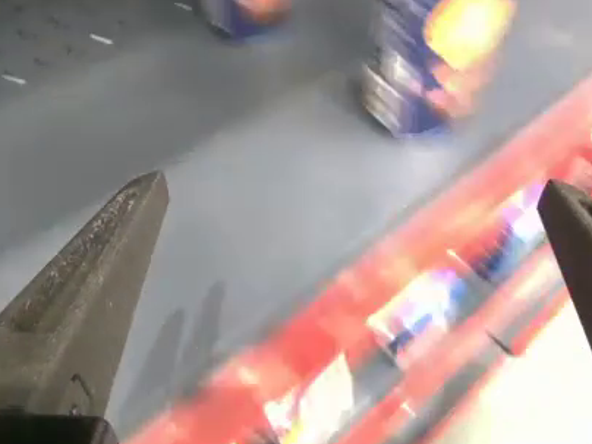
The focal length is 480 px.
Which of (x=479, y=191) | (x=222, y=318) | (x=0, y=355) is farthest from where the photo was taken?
(x=479, y=191)

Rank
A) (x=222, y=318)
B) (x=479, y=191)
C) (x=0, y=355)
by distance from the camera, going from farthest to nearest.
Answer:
(x=479, y=191) → (x=222, y=318) → (x=0, y=355)

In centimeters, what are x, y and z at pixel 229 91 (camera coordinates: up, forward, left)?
(9.8, 36.2, 5.0)

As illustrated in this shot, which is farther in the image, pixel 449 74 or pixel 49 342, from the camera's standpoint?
pixel 449 74

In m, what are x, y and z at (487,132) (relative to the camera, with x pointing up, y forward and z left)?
(0.063, 0.332, -0.135)

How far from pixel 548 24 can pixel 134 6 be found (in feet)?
1.187

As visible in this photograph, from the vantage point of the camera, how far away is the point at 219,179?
30.6 centimetres

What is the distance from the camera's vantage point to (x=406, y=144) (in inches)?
12.74

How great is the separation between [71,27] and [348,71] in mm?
221

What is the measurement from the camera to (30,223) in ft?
0.955

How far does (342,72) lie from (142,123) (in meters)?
0.156

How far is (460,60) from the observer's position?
28.0cm

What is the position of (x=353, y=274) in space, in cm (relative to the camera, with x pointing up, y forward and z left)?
(-2.9, 26.5, -3.2)

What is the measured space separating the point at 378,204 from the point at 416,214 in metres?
0.024

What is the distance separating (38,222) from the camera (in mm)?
292

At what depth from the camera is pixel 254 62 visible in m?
0.386

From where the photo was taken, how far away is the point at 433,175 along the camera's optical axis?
0.306m

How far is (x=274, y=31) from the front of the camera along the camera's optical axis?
0.414 meters

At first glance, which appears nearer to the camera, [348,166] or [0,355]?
[0,355]

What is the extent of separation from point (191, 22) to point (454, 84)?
24.8 cm

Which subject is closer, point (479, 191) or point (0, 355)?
point (0, 355)

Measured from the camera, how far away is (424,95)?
0.294m

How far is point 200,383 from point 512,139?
0.255 m
